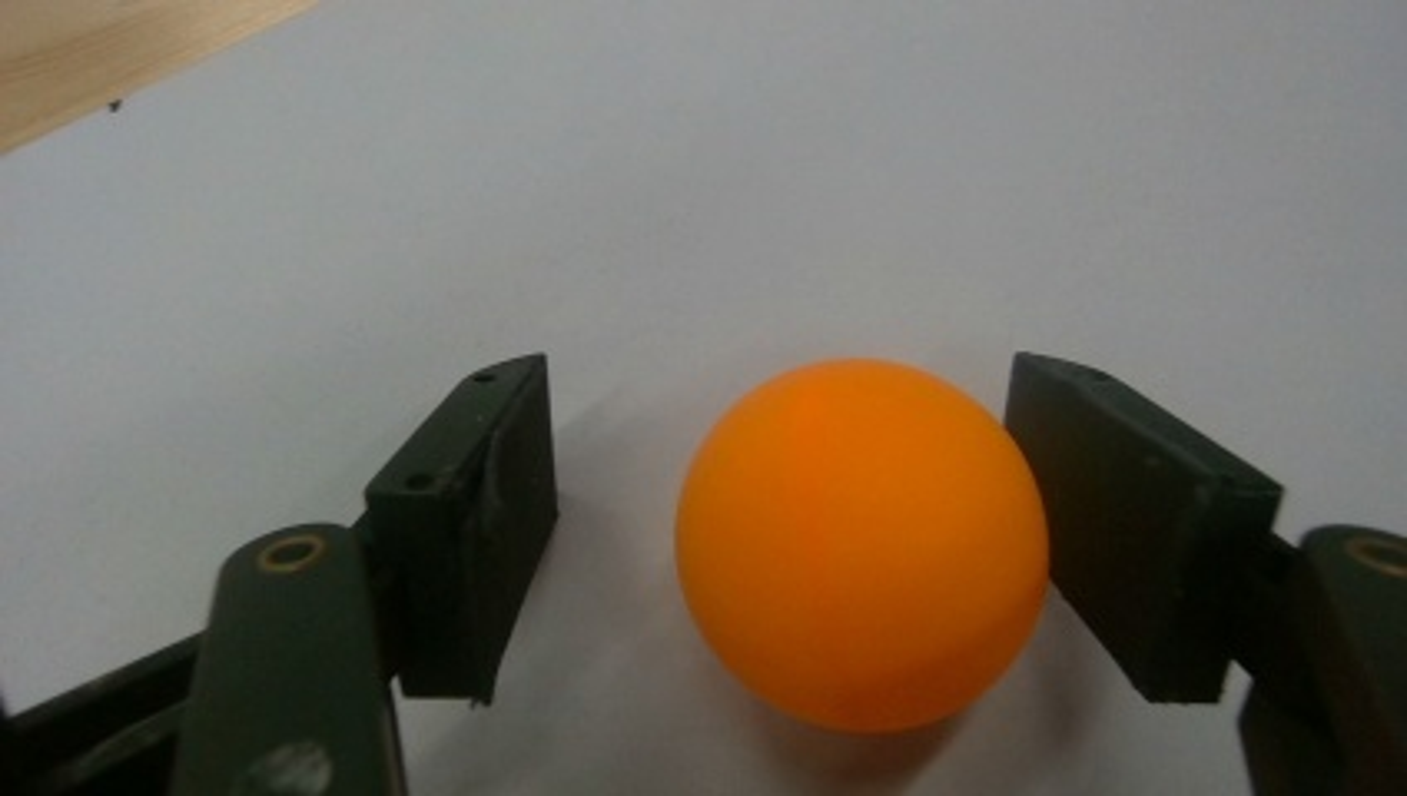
- the orange ball width, estimated: 1.5 in
- depth at the orange ball: 2.7 in
